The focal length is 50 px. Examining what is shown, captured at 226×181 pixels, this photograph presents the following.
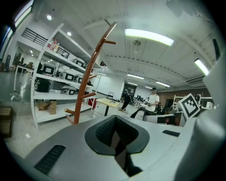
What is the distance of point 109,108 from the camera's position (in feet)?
9.892

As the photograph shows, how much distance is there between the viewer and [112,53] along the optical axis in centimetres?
249.6

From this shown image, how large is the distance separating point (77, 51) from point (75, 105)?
1.779m

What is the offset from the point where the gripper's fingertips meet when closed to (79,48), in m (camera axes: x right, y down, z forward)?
(-0.834, -1.047, 0.826)

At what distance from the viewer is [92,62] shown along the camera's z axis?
26.5 centimetres

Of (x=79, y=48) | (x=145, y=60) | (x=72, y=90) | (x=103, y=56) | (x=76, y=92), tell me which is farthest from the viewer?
(x=103, y=56)

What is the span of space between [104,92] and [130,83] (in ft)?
9.179

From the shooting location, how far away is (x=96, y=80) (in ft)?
20.222

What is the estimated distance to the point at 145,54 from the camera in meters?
1.791

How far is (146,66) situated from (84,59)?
9.011 feet

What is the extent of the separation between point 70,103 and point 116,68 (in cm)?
395.2

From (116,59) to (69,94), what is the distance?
2.674 metres

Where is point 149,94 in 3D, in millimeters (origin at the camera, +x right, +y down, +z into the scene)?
(3578, 465, 4851)

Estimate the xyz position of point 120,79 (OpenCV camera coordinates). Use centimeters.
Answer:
(66.8, -103.9, 509.7)

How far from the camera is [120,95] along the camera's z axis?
197.01 inches

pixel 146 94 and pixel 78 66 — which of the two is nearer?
pixel 78 66

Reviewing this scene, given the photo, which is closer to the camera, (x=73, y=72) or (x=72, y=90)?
(x=73, y=72)

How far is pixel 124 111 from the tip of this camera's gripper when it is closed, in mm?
3335

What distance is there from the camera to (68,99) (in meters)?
1.043

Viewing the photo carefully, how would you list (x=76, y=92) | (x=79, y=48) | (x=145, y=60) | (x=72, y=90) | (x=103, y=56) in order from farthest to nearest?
(x=103, y=56) > (x=145, y=60) > (x=76, y=92) > (x=72, y=90) > (x=79, y=48)

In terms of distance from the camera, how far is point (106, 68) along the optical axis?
527.5cm

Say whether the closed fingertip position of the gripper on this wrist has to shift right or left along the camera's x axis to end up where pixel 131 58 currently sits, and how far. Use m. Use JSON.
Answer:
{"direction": "right", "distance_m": 0.860}

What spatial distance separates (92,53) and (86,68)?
221.64 inches

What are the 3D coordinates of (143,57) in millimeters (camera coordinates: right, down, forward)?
(1370, -1484, 2044)

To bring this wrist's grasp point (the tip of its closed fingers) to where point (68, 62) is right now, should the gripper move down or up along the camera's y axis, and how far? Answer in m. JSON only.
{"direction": "up", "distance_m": 0.649}

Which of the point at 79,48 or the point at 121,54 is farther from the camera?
the point at 121,54

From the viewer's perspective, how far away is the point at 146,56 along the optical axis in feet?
6.270
